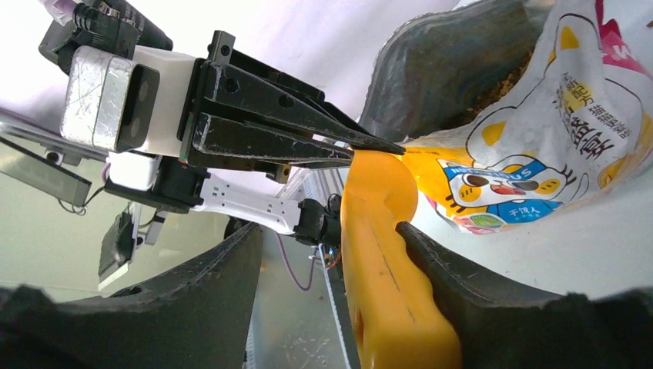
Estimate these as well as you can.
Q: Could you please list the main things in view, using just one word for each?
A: Grippers, bag, container, table
Q: do i go right to grab the spot seen at <386, 262>? Reply YES or NO.
A: YES
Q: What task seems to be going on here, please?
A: Gripping a yellow-orange object
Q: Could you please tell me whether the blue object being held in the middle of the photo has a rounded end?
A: The held object is yellow-orange rather than blue, and its end is rounded.
